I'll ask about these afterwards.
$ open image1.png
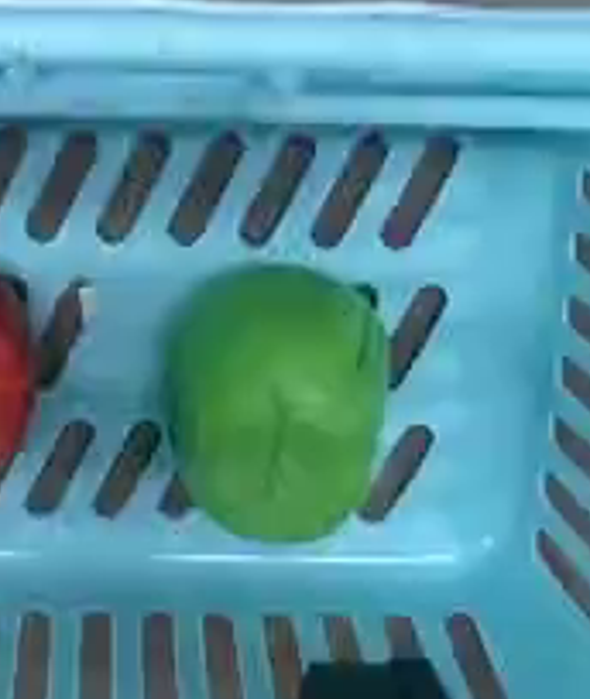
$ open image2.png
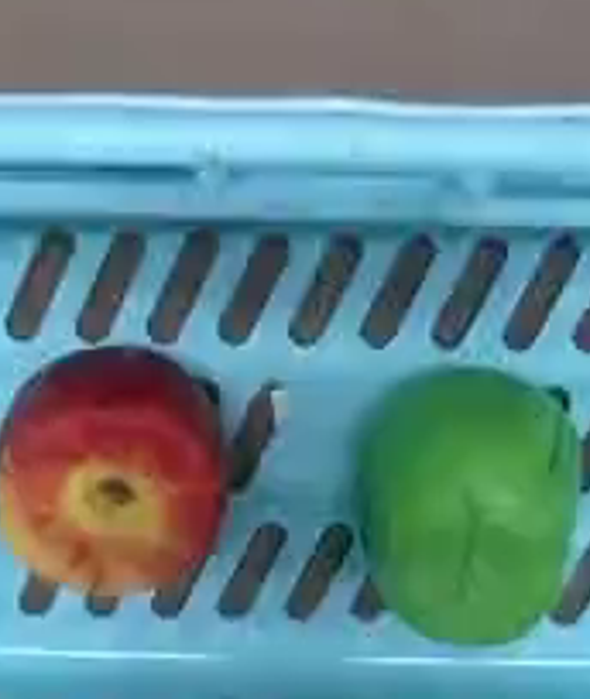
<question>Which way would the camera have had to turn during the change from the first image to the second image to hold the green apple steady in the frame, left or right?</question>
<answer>Right.</answer>
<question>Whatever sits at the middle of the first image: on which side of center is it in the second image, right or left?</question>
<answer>Right.</answer>
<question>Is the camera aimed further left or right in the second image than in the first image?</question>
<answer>Left.</answer>
